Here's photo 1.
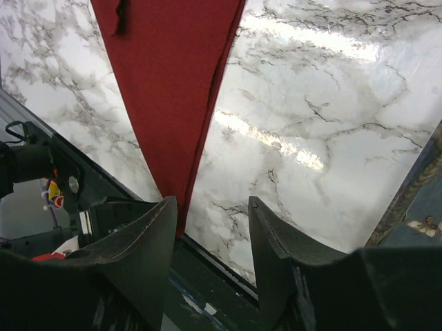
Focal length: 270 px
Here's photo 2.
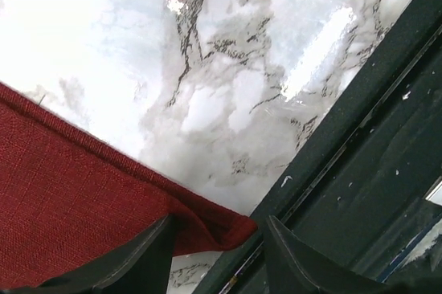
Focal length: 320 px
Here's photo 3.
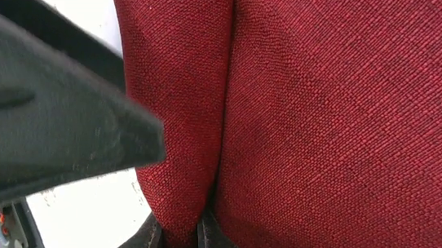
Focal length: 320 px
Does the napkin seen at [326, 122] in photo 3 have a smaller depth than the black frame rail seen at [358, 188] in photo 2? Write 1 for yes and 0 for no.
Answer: 1
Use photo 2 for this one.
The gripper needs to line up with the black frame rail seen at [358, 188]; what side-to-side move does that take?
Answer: 7.0 centimeters right
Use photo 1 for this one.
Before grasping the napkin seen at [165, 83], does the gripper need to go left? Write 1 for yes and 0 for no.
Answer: 1
